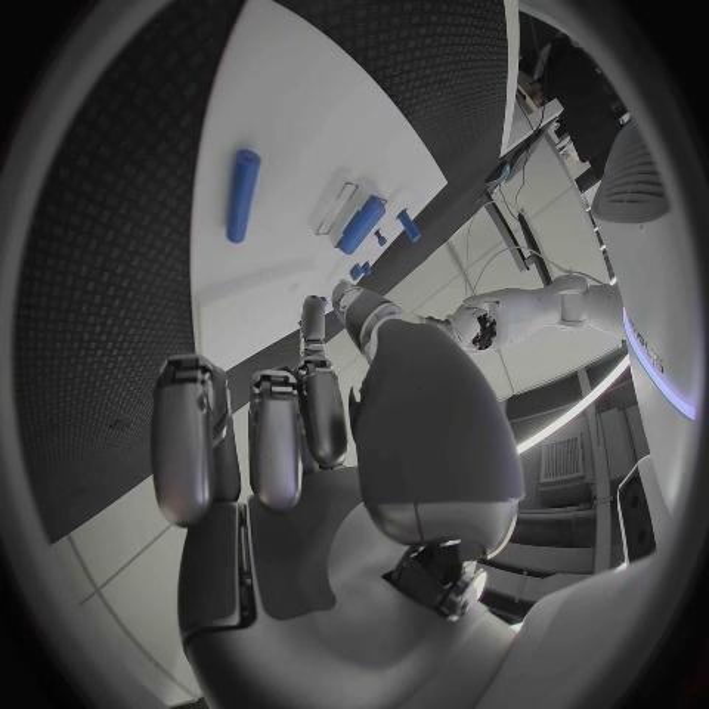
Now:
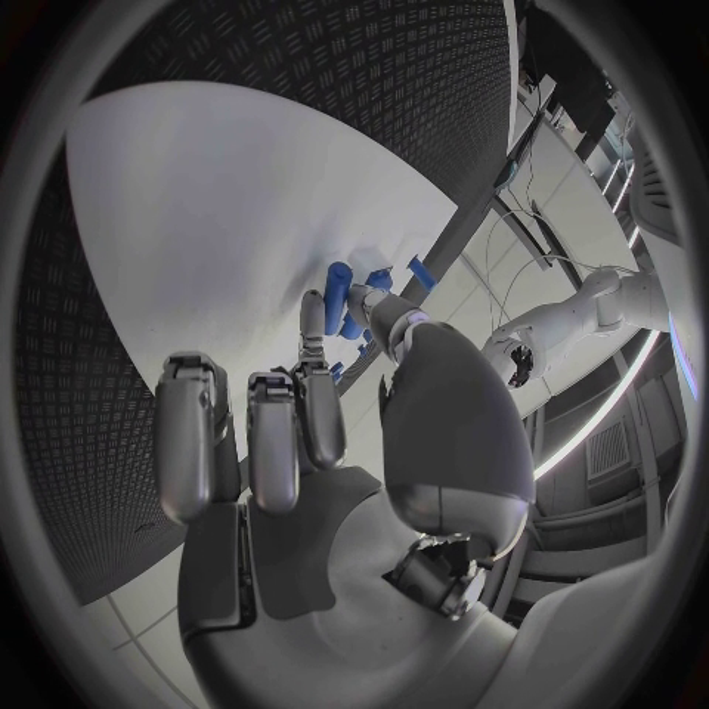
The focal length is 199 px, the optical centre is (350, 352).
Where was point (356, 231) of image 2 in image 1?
[365, 161]
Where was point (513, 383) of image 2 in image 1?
[476, 344]
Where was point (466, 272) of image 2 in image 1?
[448, 260]
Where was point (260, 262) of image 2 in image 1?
[302, 150]
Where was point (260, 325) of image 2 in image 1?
[283, 205]
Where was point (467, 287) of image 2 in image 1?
[448, 275]
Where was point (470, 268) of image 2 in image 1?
[453, 256]
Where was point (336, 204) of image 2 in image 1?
[357, 133]
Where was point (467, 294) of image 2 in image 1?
[447, 281]
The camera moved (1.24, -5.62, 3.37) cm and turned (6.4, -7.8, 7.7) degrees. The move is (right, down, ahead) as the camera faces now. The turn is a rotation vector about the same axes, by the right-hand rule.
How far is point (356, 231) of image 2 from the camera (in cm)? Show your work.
Match in image 1: (365, 161)
Lens distortion: too large to triangulate
Depth by eye ≈ 12.7 cm
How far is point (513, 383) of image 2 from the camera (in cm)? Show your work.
Match in image 1: (476, 344)
Lens distortion: too large to triangulate
Depth by eye ≈ 28.8 cm
